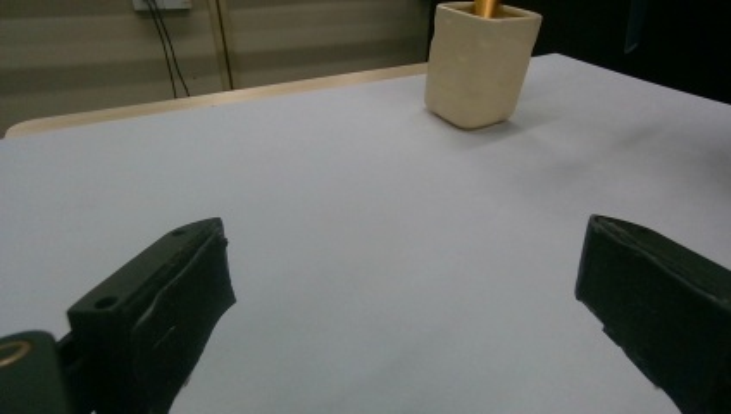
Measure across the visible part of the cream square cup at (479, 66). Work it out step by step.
Real span ≈ 9.4 cm
Opposite edges: (430, 59), (524, 73)
Apparent span = √((524 - 430)² + (73 - 59)²) = 95 px
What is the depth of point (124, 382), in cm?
6.0
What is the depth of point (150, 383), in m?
0.064
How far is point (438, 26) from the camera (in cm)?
36.6
